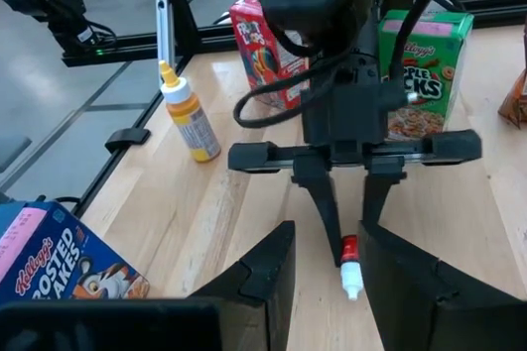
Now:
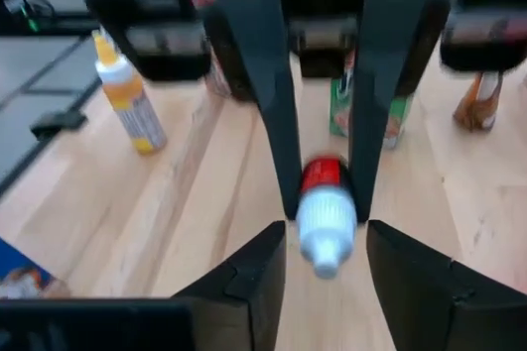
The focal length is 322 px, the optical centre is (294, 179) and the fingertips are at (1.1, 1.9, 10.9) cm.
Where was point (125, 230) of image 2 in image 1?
[191, 232]
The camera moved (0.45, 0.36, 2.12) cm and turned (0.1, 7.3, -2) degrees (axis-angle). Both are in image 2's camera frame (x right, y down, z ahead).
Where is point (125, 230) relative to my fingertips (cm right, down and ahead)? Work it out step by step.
Same point in image 1: (191, 232)
Lens distortion: small
Without the rotation = (191, 232) rotated by (-0.1, -7.3, 2) degrees = (142, 231)
Disparity in x = 142 - 125 = 17 px
Pixels from centre = 142 - 294 = -152 px
Depth = (focal length · move right - pixels from centre · move ahead) / disparity = (322 · 0.45 - (-152) · 2.12) / 17 = (144.9 - (-322.24)) / 17 = 467.14 / 17 = 27.5 cm
Right of the camera ≈ -14.6 cm
Down from the camera ≈ 4.4 cm
From the fingertips = (right, down, depth) - fingertips = (-14.6, 4.4, 27.5) - (1.1, 1.9, 10.9) = (-15.7, 2.5, 16.6) cm
Between the fingers? no
